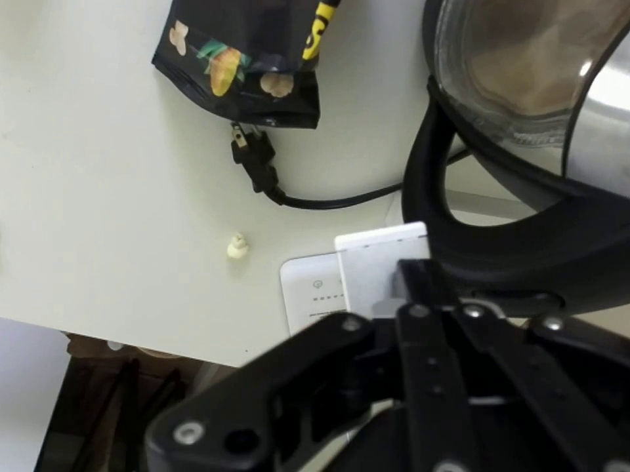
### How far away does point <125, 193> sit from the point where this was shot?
Around 35.9 cm

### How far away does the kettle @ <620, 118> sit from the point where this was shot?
Around 16.4 cm

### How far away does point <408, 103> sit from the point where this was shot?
Around 34.4 cm

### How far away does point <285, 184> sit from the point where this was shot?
Around 37.1 cm

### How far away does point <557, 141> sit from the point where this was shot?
Around 20.3 cm

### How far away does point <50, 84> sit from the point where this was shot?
Around 30.8 cm

